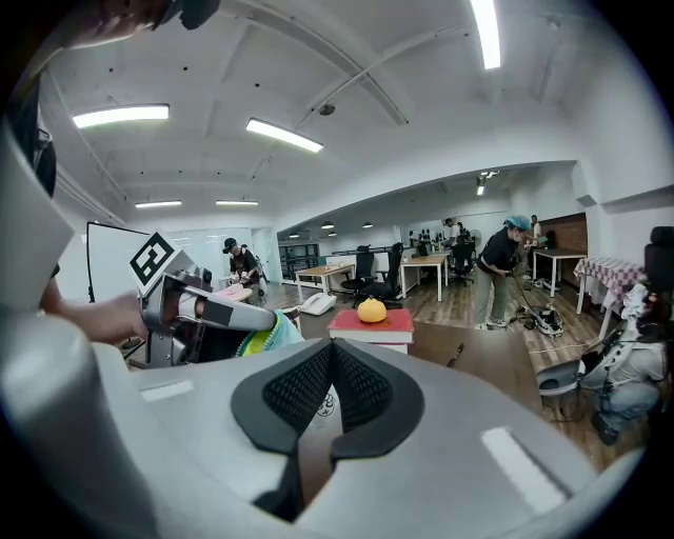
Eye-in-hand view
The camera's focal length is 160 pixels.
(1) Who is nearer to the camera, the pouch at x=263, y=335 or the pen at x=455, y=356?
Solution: the pouch
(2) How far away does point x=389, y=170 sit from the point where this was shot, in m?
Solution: 2.668 m
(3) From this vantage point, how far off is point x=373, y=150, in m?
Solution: 2.744 m
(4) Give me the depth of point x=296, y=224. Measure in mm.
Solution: 4862 mm
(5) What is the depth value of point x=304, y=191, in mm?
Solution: 4236 mm
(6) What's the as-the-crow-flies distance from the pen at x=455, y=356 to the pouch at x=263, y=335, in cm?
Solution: 58.1 cm
